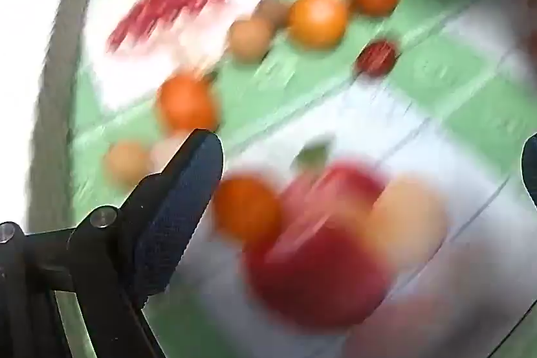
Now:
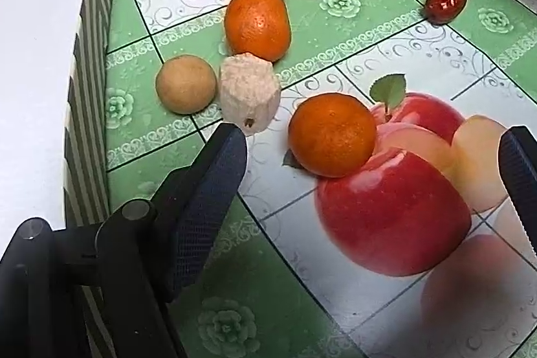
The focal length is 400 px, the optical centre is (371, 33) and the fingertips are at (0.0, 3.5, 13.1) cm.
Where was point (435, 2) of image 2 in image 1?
[363, 61]
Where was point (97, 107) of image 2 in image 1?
[57, 188]
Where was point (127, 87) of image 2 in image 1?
[86, 168]
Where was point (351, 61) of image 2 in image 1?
[279, 130]
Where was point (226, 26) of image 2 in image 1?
[157, 104]
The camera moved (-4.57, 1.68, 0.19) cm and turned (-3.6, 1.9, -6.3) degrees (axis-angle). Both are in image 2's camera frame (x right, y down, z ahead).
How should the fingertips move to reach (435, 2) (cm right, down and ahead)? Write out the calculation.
Same point in image 1: (363, 61)
Lens distortion: small
With the camera's turn undone = (363, 61) rotated by (3.6, -1.9, 6.3) degrees = (348, 34)
Parallax in x = 348 - 435 = -87 px
Pixels from centre = 348 - 371 = -23 px
Depth = (focal length × move right - pixels from centre × move ahead) / parallax = (400 × (-4.57) - (-23) × 0.19) / (-87) = (-1828 - (-4.37)) / (-87) = -1823.63 / (-87) = 21.0 cm
Right of the camera = (x - centre x) × depth / focal length = (435 - 371) × 21.0 / 400 = 3.4 cm
Down from the camera = (y - centre y) × depth / focal length = (2 - 33) × 21.0 / 400 = -1.6 cm
From the fingertips = (right, down, depth) - fingertips = (3.4, -1.6, 21.0) - (0.0, 3.5, 13.1) = (3.4, -5.1, 7.9) cm
Between the fingers? no
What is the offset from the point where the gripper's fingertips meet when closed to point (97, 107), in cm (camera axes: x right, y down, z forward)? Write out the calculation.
Same point in image 1: (57, 188)
Lens distortion: too large to triangulate
Estimated depth ≈ 12.5 cm
Right of the camera ≈ -10.5 cm
Down from the camera ≈ 2.8 cm
From the fingertips = (right, down, depth) - fingertips = (-10.5, 2.8, 12.5) - (0.0, 3.5, 13.1) = (-10.5, -0.7, -0.6) cm
Between the fingers? no
